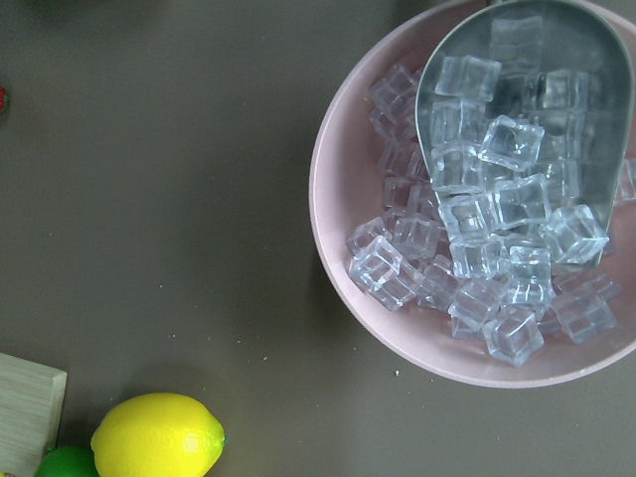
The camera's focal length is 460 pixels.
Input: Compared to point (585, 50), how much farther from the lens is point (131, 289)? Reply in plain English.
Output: Roughly 14.5cm.
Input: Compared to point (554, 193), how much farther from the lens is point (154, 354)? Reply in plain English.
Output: Roughly 12.7cm.
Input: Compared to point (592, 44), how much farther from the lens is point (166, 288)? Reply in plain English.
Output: Roughly 14.6cm.
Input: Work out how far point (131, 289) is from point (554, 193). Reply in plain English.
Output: I get 30.5cm.
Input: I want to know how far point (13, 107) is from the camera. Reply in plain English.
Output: 37.1cm, roughly.
